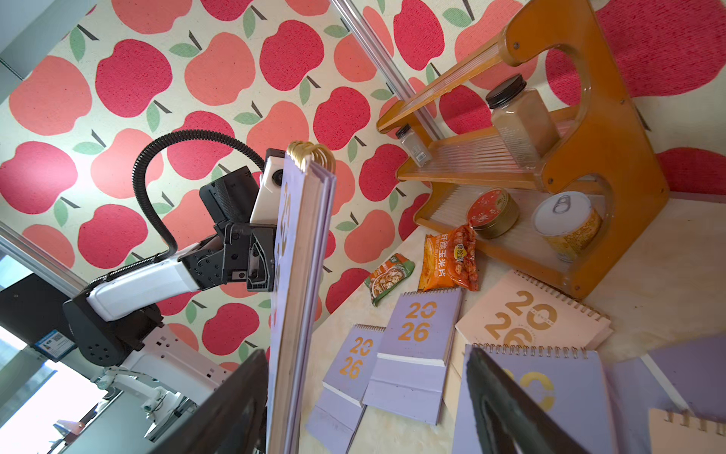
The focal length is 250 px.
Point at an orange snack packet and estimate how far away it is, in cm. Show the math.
Location: (435, 276)
Edge pixels: (430, 235), (437, 288)
Apparent size = √((437 − 430)² + (288 − 235)²) = 53 px
True size ≈ 11.1 cm
Distance = focal length × true size ÷ apparent size = 250 × 11.1 ÷ 53 = 52.4 cm
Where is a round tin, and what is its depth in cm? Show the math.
Location: (492, 215)
Edge pixels: (480, 196), (506, 231)
Apparent size = √((506 − 480)² + (231 − 196)²) = 44 px
True size ≈ 9.5 cm
Distance = focal length × true size ÷ apparent size = 250 × 9.5 ÷ 44 = 54.0 cm
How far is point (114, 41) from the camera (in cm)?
62.8
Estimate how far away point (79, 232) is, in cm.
69.9
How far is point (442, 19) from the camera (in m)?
0.52
